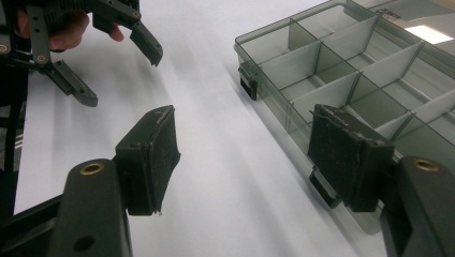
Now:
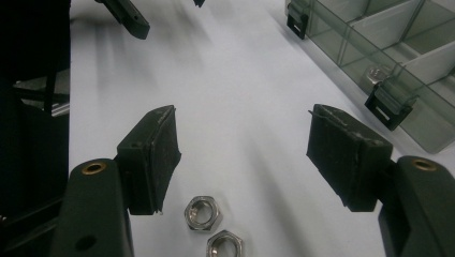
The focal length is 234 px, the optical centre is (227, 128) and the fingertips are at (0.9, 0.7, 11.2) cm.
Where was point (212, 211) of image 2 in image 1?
out of view
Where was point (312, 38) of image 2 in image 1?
[264, 98]
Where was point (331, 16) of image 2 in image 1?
[274, 90]
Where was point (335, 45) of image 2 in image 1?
[281, 114]
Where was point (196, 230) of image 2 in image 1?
out of view
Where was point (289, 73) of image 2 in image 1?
[240, 138]
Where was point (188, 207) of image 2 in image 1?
out of view
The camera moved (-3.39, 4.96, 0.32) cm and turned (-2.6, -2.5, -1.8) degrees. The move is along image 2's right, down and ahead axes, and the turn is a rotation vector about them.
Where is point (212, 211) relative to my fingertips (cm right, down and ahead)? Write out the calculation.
In image 1: out of view, so can't triangulate
Depth ≈ 14.4 cm
Right of the camera = (x − centre x) × depth ÷ focal length = (212 − 227) × 14.4 ÷ 234 = -0.9 cm
Down from the camera = (y − centre y) × depth ÷ focal length = (211 − 128) × 14.4 ÷ 234 = 5.1 cm
Offset = (right, down, depth) − fingertips = (-0.9, 5.1, 14.4) − (0.9, 0.7, 11.2) = (-1.8, 4.4, 3.2) cm
Would closing now pinch that exact spot? no
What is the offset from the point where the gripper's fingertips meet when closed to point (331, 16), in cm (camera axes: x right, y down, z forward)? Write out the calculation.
In image 1: (274, 90)
Lens distortion: small
Without the rotation = (274, 90) rotated by (2.6, 2.5, 1.8) degrees = (287, 80)
Shift in y = 80 − 16 = 64 px
Pixels from centre = 80 − 128 = -48 px
Depth = (focal length × move down − pixels from centre × move ahead) ÷ shift = (234 × 4.96 − (-48) × 0.32) ÷ 64 = (1160.64 − (-15.36)) ÷ 64 = 1176 ÷ 64 = 18.4 cm
Right of the camera = (x − centre x) × depth ÷ focal length = (331 − 227) × 18.4 ÷ 234 = 8.2 cm
Down from the camera = (y − centre y) × depth ÷ focal length = (16 − 128) × 18.4 ÷ 234 = -8.8 cm
Offset = (right, down, depth) − fingertips = (8.2, -8.8, 18.4) − (0.9, 0.7, 11.2) = (7.3, -9.5, 7.2) cm
Would closing now pinch that exact spot? no
